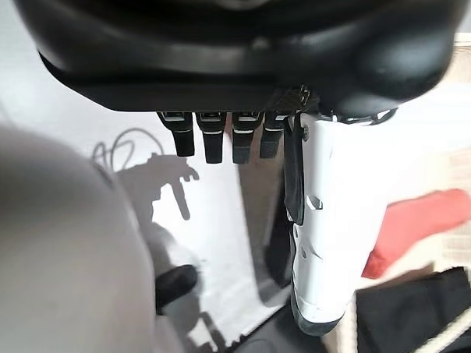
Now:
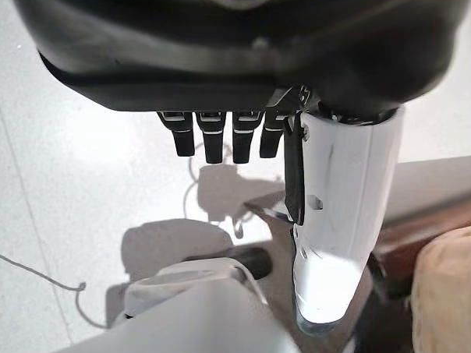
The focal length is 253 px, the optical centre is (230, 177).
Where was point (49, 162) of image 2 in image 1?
[36, 78]
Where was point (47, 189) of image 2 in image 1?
[39, 105]
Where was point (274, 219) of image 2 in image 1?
hidden
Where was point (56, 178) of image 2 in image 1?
[46, 94]
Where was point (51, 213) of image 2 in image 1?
[47, 127]
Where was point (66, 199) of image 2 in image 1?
[60, 115]
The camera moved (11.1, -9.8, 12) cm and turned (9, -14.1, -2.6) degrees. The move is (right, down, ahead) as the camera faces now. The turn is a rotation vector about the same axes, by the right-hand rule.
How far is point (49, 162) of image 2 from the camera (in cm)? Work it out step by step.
In image 1: (36, 78)
Lens distortion: small
Without the rotation = (36, 78) rotated by (-9, 14.1, 2.6) degrees = (129, 125)
Disparity in x = 129 − 49 = 80 px
Pixels from centre = 129 − 230 = -101 px
Depth = (focal length × move right − pixels from centre × move ahead) ÷ disparity = (253 × 11.1 − (-101) × 12) ÷ 80 = (2808.3 − (-1212)) ÷ 80 = 4020.3 ÷ 80 = 50.3 cm
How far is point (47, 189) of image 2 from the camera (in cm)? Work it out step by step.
In image 1: (39, 105)
Lens distortion: small
Without the rotation = (39, 105) rotated by (-9, 14.1, 2.6) degrees = (129, 147)
Disparity in x = 129 − 47 = 82 px
Pixels from centre = 129 − 230 = -101 px
Depth = (focal length × move right − pixels from centre × move ahead) ÷ disparity = (253 × 11.1 − (-101) × 12) ÷ 82 = (2808.3 − (-1212)) ÷ 82 = 4020.3 ÷ 82 = 49.0 cm
